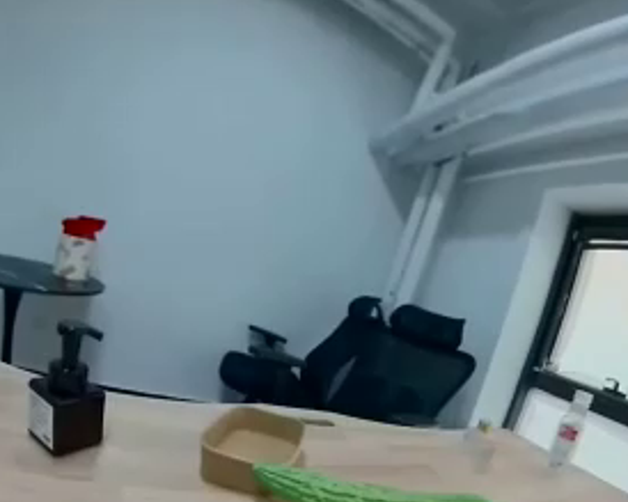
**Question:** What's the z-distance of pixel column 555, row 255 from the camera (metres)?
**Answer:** 1.456 m

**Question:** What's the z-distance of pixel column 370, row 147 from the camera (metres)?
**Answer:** 2.328 m

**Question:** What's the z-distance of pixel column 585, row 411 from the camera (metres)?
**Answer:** 0.543 m

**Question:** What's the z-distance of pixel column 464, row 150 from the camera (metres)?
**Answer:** 1.802 m

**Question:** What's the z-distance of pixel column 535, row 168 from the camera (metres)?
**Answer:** 1.570 m

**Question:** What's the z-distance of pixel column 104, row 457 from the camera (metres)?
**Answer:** 0.333 m

